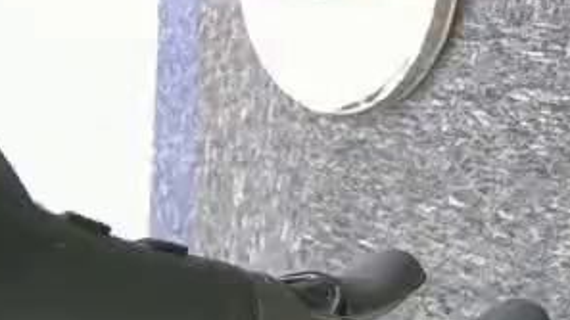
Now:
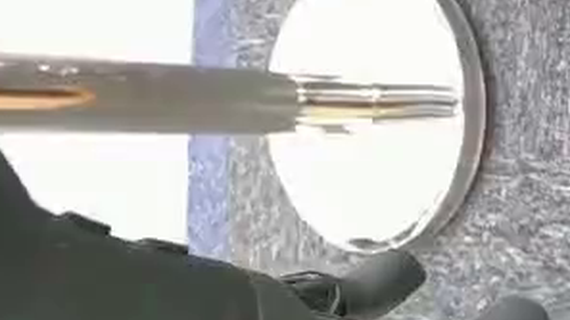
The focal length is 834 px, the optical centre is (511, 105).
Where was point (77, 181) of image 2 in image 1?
[44, 38]
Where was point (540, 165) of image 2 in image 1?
[510, 31]
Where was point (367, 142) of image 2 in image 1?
[339, 4]
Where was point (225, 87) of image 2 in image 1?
out of view
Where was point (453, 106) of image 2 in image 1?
out of view
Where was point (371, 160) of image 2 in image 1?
[343, 23]
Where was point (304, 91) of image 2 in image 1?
out of view
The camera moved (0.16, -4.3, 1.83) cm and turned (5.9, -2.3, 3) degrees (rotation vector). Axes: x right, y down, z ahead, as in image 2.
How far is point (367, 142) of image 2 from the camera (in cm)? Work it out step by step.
In image 1: (339, 4)
Lens distortion: small
Corrected for the turn = (339, 4) rotated by (-5.9, 2.3, -3) degrees = (372, 99)
Disparity in y = 99 - 142 = -43 px
Pixels from centre = 99 - 105 = -6 px
Depth = (focal length × move down - pixels from centre × move ahead) / disparity = (834 × (-4.3) - (-6) × 1.83) / (-43) = (-3586.2 - (-10.98)) / (-43) = -3575.22 / (-43) = 83.1 cm
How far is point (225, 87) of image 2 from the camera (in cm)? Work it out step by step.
In image 1: out of view, so can't triangulate
Depth by eye ≈ 69.0 cm
